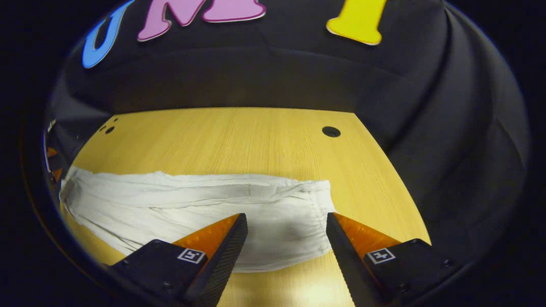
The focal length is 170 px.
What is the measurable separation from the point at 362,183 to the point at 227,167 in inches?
11.13

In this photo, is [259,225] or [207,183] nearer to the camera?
[259,225]

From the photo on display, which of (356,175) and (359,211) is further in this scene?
(356,175)

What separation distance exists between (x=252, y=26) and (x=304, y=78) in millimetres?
239

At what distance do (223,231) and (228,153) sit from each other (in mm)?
275

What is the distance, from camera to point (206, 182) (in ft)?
0.970

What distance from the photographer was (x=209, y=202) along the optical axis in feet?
0.860

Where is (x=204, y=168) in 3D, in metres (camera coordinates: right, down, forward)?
(-0.147, 0.036, 0.326)

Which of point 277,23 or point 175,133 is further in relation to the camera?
point 175,133

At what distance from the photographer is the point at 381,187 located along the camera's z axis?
28.3cm

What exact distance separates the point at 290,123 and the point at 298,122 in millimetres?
28

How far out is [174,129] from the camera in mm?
435

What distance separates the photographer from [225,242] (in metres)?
0.094

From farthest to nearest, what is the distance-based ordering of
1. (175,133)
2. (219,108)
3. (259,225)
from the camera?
(219,108) → (175,133) → (259,225)

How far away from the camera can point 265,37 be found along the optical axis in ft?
1.040

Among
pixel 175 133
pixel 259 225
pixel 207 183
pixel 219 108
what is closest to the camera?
pixel 259 225

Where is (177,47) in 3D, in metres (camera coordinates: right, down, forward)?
(-0.280, -0.328, 0.304)

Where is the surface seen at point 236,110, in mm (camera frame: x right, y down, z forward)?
(-126, -160, 521)

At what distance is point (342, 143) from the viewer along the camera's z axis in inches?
15.83

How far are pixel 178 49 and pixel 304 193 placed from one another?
1.730 feet

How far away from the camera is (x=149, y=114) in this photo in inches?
20.20

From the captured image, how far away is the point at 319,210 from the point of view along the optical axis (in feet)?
0.831

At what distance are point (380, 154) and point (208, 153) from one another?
43.7 centimetres
